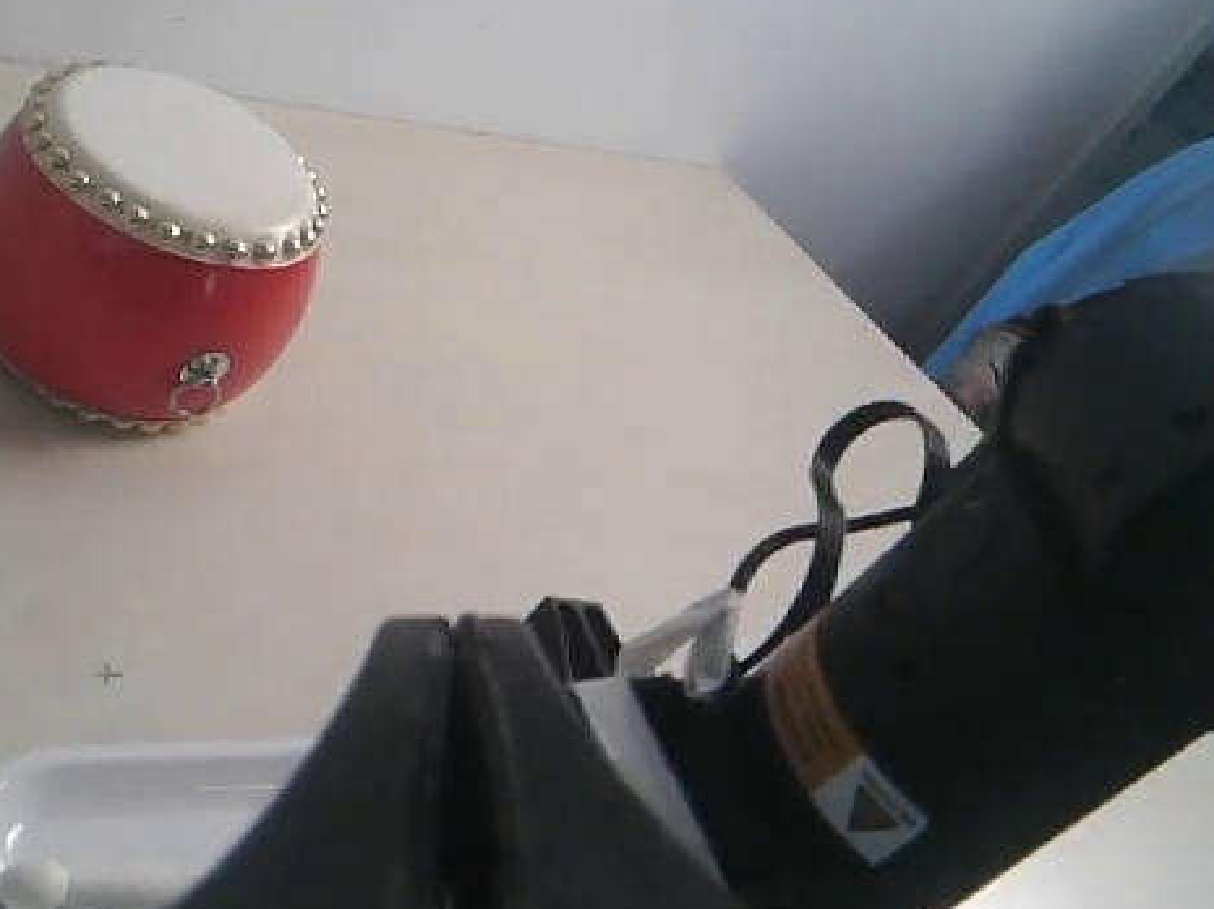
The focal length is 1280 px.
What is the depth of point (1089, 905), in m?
0.58
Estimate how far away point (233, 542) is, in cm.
50.3
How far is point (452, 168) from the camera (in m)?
0.85
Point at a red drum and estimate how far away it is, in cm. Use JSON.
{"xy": [144, 244], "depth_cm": 45.9}
